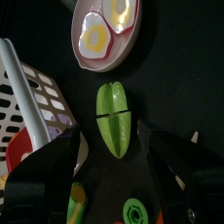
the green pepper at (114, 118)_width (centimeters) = 4.7
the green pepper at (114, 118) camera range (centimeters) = 20.1
